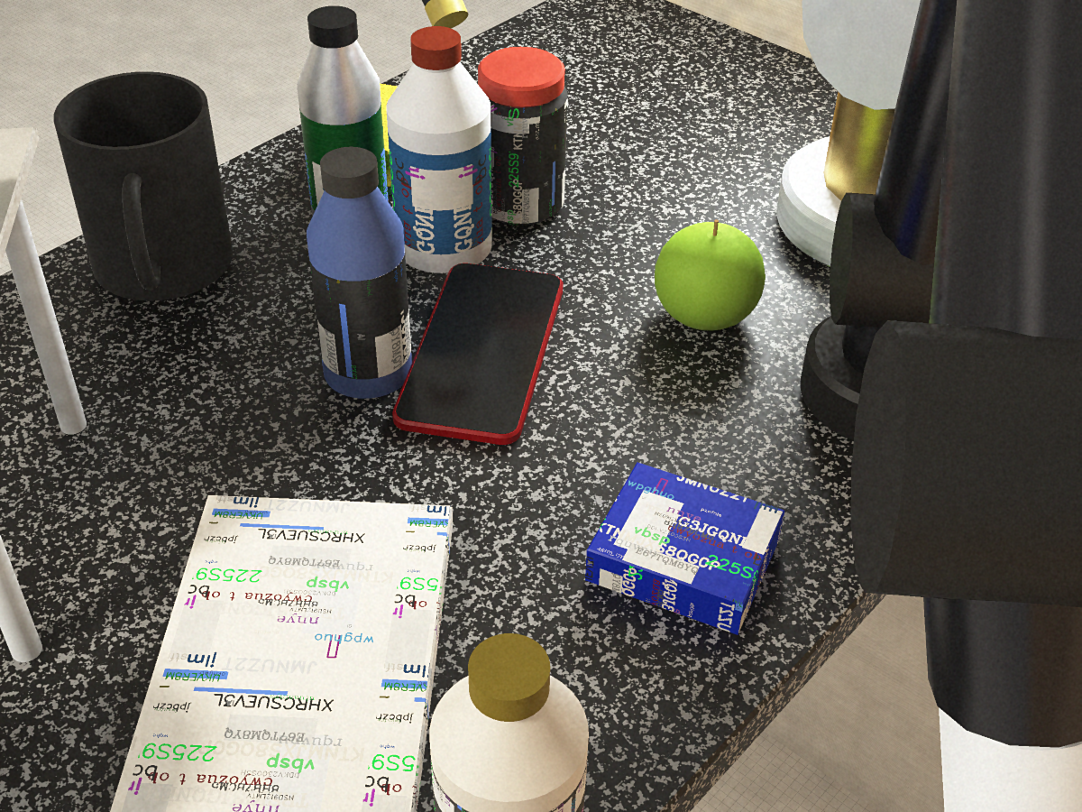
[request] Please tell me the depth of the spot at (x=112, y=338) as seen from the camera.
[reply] The spot at (x=112, y=338) is at a depth of 83.5 centimeters.
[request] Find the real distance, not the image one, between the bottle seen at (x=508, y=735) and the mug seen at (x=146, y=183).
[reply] Measured in 3D, the distance from the bottle seen at (x=508, y=735) to the mug seen at (x=146, y=183) is 45.6 centimeters.
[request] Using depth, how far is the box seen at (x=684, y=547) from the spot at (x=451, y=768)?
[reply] The spot at (x=451, y=768) lies at a distance from the box seen at (x=684, y=547) of about 21.7 centimeters.
